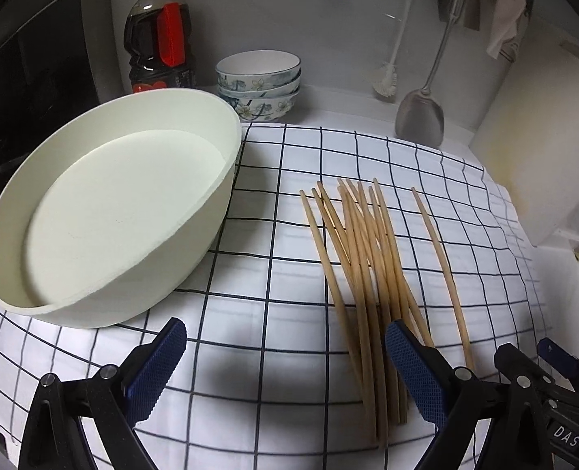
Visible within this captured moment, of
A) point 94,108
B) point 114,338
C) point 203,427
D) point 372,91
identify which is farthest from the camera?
point 372,91

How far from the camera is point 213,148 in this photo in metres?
0.258

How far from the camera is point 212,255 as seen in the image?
20.6 cm

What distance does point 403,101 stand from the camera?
32.4cm

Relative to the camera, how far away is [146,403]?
62mm

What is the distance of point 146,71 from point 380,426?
17.84 inches

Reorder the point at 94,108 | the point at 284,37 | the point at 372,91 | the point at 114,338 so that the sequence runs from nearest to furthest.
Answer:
1. the point at 114,338
2. the point at 94,108
3. the point at 284,37
4. the point at 372,91

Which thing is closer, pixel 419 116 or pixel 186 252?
pixel 186 252

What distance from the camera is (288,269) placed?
20.7 centimetres

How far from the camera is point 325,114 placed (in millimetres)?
396

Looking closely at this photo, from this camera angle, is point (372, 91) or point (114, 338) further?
point (372, 91)

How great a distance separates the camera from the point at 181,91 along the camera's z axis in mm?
242

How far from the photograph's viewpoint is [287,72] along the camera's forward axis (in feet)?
0.863

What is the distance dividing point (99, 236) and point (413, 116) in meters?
0.430

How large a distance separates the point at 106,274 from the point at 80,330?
0.061 metres

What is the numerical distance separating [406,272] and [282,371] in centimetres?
14.5

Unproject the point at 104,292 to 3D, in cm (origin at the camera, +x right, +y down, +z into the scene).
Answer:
(-9.6, 2.8, 10.1)

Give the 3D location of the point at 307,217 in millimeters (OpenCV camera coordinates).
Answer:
(17, -17, 243)

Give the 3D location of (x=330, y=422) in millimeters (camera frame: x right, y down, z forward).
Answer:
(29, 129, 135)

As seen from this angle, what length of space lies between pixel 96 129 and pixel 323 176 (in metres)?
0.314

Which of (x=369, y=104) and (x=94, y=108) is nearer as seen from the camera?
(x=94, y=108)

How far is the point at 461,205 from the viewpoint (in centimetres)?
29.4

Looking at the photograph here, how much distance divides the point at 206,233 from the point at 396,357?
140 mm
